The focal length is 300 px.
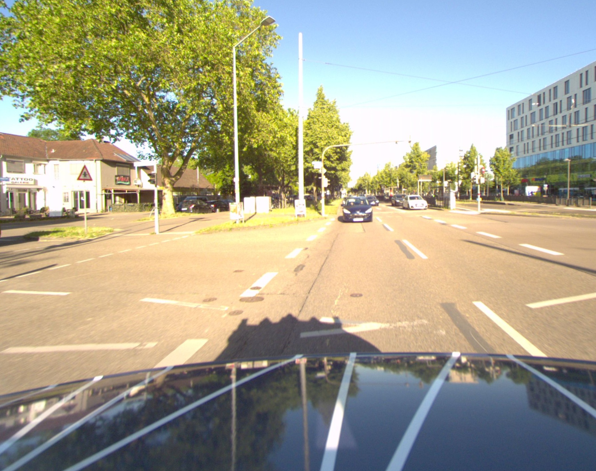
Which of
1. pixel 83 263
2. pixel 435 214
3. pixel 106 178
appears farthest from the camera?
pixel 106 178

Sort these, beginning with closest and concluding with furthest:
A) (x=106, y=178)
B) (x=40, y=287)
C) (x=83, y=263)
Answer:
(x=40, y=287) < (x=83, y=263) < (x=106, y=178)

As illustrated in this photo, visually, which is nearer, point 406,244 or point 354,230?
point 406,244

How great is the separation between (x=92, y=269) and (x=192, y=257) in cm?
223

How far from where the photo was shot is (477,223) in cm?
1412

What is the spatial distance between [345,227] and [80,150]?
42.0 m

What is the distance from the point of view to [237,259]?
354 inches

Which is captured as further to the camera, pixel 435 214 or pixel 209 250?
pixel 435 214

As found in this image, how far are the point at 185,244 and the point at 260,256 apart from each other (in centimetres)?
453

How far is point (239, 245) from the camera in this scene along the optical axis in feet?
37.8

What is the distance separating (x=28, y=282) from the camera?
797 centimetres

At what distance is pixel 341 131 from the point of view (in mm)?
28419

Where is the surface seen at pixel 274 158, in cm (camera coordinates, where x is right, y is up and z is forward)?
(-184, 723, 2861)

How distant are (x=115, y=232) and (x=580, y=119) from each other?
244 ft

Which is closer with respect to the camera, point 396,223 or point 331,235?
point 331,235

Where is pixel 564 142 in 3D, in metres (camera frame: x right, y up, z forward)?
(55.20, 18.92, 52.36)

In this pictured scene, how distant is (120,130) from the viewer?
81.7 feet

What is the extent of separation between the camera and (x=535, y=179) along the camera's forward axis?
62448 mm

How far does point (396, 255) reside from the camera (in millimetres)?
7905

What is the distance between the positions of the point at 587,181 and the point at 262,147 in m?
55.5

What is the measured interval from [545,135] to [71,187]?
85.7 m

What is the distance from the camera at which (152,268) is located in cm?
850

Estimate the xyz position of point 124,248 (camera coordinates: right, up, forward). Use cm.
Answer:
(-598, -37, 1245)
